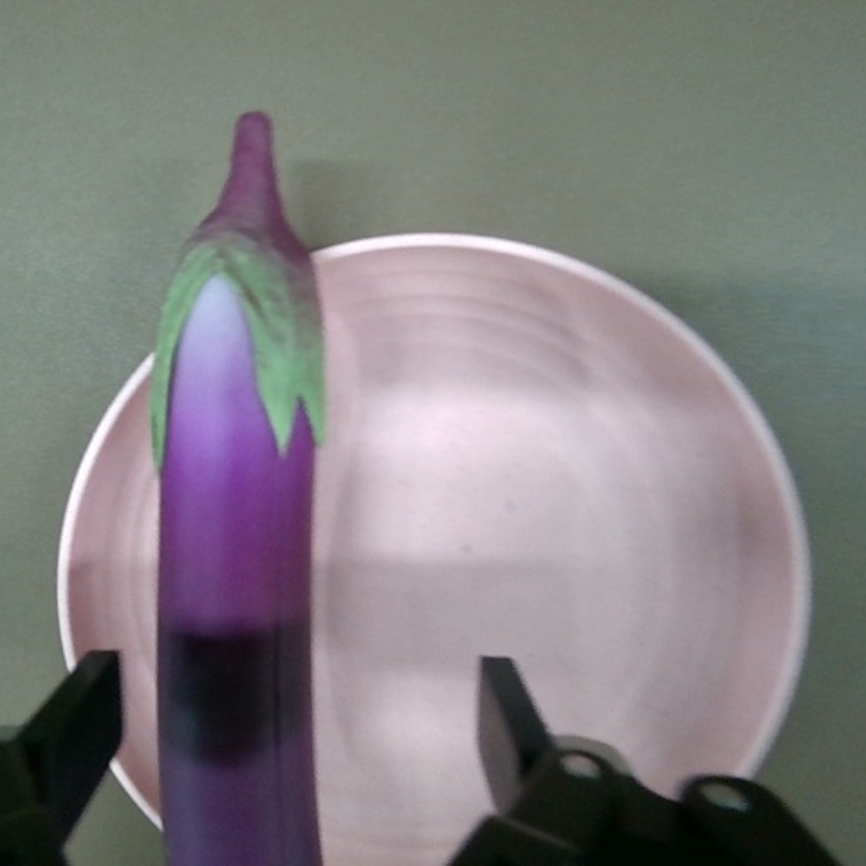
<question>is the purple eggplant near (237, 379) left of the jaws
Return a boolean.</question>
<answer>true</answer>
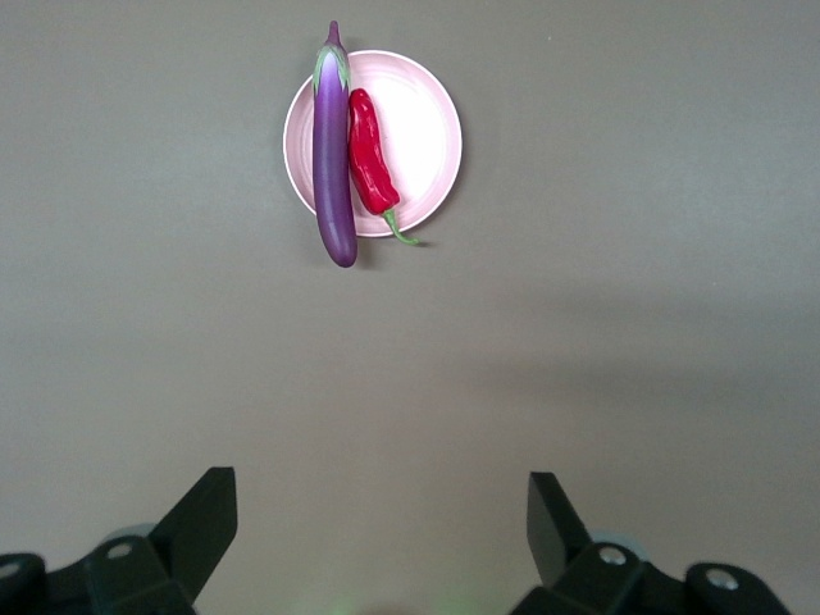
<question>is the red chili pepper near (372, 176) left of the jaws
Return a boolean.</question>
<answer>true</answer>
